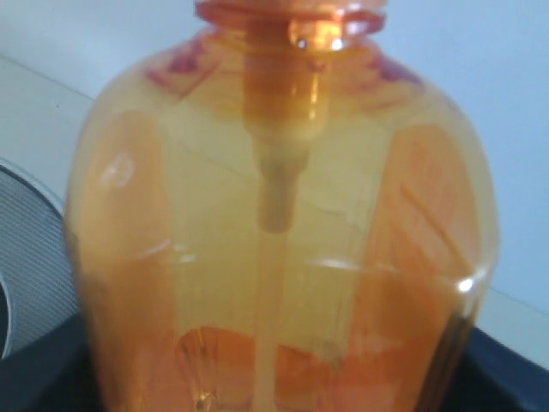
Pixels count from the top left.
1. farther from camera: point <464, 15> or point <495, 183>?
Point <495, 183>.
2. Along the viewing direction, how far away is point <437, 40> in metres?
0.359 meters.
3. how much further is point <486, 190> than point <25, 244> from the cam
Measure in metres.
0.190 meters.
